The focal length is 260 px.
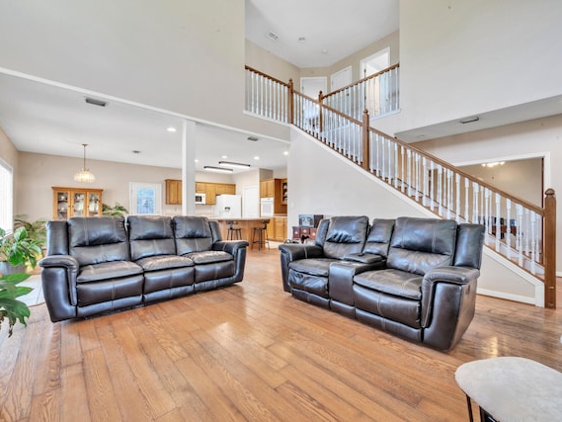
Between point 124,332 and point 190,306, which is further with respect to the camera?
point 190,306

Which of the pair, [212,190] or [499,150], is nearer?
[499,150]

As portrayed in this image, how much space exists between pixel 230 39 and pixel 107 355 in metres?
5.35

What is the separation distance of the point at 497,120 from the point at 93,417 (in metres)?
6.13

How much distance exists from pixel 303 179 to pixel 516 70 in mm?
3779

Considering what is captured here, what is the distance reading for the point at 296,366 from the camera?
182cm

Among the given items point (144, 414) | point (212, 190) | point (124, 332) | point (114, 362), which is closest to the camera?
point (144, 414)

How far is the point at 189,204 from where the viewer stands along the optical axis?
465cm

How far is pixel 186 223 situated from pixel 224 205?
242 inches

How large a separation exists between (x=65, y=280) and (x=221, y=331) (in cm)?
163

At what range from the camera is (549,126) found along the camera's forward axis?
14.1ft

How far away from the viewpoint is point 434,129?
4972mm

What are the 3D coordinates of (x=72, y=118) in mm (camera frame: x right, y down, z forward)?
(-3514, -1565, 4410)

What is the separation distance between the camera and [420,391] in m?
1.57

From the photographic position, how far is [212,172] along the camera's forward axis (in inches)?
401

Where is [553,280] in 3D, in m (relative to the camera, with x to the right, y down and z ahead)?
(3.06, 0.78, 2.94)

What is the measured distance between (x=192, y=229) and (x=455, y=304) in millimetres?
3338

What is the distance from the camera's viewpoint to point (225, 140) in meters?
5.85

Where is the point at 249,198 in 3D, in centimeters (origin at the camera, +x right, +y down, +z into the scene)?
(-123, -50, 1010)

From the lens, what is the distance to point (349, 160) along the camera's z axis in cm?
494

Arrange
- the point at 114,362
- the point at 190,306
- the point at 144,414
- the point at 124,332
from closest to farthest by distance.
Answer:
the point at 144,414
the point at 114,362
the point at 124,332
the point at 190,306

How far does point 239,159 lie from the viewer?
792cm

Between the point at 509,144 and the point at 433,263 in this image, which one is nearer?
the point at 433,263
